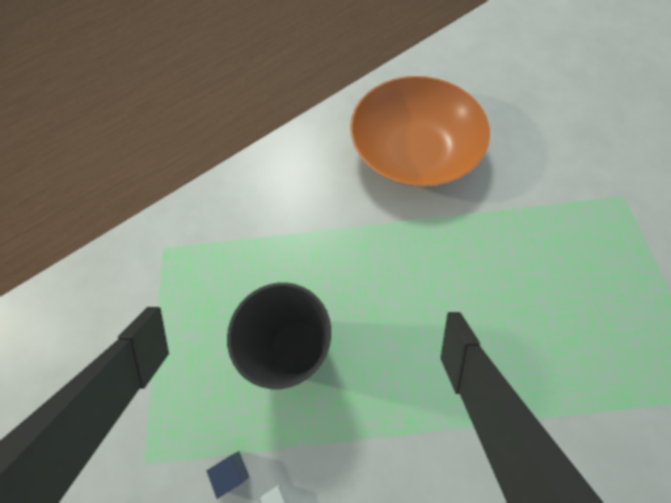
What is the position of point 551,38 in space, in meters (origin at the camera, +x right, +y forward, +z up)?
(0.325, 0.523, 0.321)

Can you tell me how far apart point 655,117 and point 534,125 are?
0.527 ft

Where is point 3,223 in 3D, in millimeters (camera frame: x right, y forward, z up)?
(-1371, 1429, 116)

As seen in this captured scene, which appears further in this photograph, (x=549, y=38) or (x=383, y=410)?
(x=549, y=38)

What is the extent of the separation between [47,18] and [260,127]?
4.868ft

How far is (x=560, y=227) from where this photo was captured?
0.406 m

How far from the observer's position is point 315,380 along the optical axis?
35.4 cm

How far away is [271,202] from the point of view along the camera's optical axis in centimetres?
43.5

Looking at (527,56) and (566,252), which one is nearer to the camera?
(566,252)

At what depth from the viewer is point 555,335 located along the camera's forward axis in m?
0.361

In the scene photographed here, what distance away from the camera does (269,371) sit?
0.315 metres

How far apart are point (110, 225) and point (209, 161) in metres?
0.472

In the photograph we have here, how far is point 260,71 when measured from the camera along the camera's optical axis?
1698mm

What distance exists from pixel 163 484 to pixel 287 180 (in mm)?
348

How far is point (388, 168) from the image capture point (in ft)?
1.438

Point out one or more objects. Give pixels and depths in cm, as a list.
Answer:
- cup (279,335): 36.8 cm
- block (275,495): 30.3 cm
- cube (227,474): 30.4 cm
- bowl (420,130): 46.3 cm

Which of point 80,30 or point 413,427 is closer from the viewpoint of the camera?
point 413,427

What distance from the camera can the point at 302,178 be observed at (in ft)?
1.464
